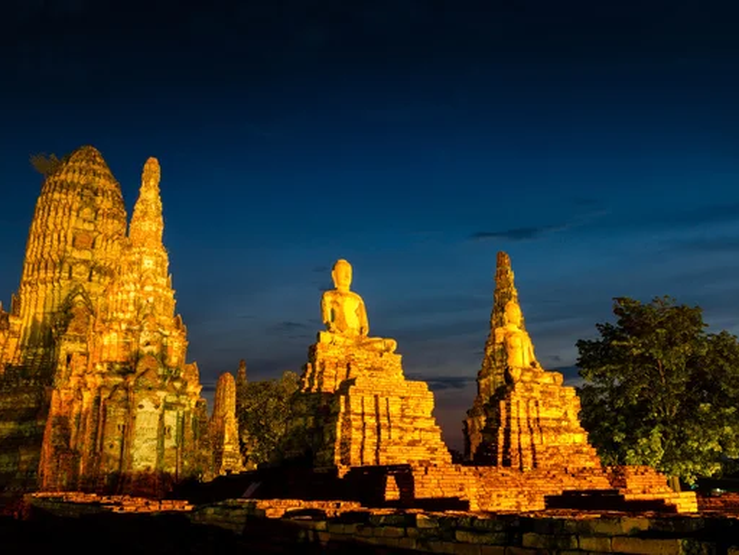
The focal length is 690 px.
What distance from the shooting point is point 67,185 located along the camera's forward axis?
5076 centimetres

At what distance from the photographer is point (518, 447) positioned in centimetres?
1867

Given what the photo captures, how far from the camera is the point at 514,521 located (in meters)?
6.13

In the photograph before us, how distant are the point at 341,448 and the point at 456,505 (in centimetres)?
447

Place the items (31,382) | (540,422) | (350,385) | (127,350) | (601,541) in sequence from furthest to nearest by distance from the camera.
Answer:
1. (31,382)
2. (127,350)
3. (540,422)
4. (350,385)
5. (601,541)

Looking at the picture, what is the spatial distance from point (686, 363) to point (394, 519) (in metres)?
23.1

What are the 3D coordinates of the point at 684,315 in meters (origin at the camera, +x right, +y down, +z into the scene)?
(12.25, 1.49, 26.47)

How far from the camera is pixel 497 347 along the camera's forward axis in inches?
1197

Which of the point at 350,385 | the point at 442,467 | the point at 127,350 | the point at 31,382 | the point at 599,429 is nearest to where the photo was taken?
the point at 442,467

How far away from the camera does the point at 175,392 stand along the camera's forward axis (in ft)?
109

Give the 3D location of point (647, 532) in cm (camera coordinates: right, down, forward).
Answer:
(216, 198, 531)

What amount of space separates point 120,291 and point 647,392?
25.4m

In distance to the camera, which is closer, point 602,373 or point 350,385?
point 350,385

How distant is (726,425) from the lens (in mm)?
24039

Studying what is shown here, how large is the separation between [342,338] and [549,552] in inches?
503

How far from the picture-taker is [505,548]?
19.4 ft

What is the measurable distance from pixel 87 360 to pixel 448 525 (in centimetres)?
3225

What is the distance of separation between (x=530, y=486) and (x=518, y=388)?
4.31 metres

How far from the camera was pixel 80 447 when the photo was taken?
30973 mm

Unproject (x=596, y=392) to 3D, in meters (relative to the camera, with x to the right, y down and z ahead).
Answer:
(9.10, 4.59, 27.33)

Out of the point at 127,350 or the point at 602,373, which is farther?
the point at 127,350

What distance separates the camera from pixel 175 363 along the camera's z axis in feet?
115

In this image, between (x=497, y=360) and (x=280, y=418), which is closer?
(x=497, y=360)
